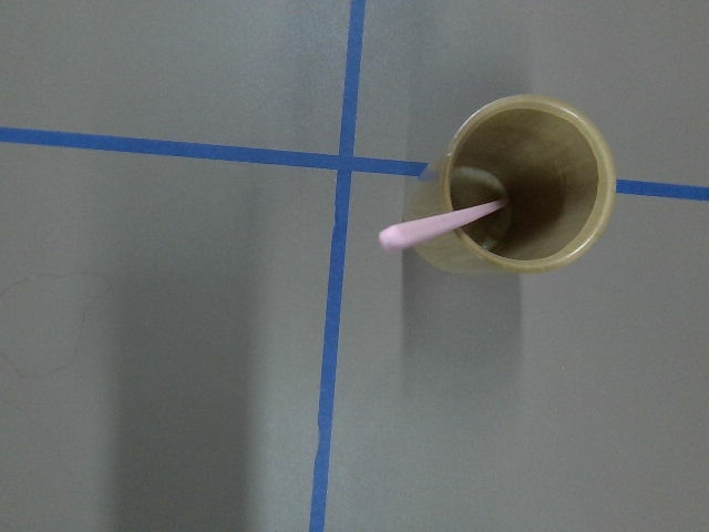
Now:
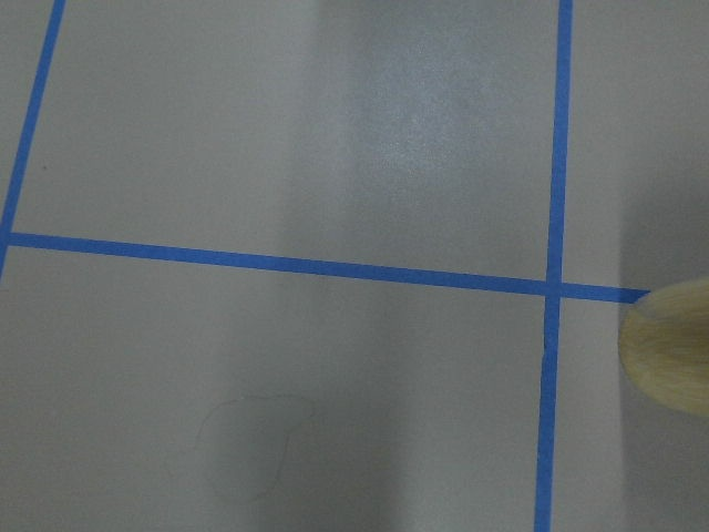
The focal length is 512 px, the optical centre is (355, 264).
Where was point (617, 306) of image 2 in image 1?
[403, 179]
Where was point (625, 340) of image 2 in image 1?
[405, 210]
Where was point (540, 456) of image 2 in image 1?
[328, 317]
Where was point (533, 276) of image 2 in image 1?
[327, 151]
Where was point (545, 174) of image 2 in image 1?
[342, 49]
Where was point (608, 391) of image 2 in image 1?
[392, 258]
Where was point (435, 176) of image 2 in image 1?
[233, 49]
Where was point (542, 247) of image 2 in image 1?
[336, 123]
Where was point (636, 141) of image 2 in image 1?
[430, 18]
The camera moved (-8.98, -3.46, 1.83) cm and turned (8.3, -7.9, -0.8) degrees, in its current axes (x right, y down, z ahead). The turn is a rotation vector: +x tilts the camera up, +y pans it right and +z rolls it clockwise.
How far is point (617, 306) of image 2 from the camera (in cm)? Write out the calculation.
Match in image 1: (403, 179)
Lens distortion: small
Without the rotation = (403, 179) rotated by (-8.3, 7.9, 0.8) degrees = (475, 254)
Parallax in x = 475 - 617 = -142 px
Pixels from centre = 475 - 355 = 120 px
Depth = (focal length × move right - pixels from centre × move ahead) / parallax = (512 × (-8.98) - 120 × 1.83) / (-142) = (-4597.76 - 219.6) / (-142) = -4817.36 / (-142) = 33.9 cm
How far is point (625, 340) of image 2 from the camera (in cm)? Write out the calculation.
Match in image 1: (405, 210)
Lens distortion: small
Without the rotation = (405, 210) rotated by (-8.3, 7.9, 0.8) degrees = (478, 285)
Parallax in x = 478 - 625 = -147 px
Pixels from centre = 478 - 355 = 123 px
Depth = (focal length × move right - pixels from centre × move ahead) / parallax = (512 × (-8.98) - 123 × 1.83) / (-147) = (-4597.76 - 225.09) / (-147) = -4822.85 / (-147) = 32.8 cm
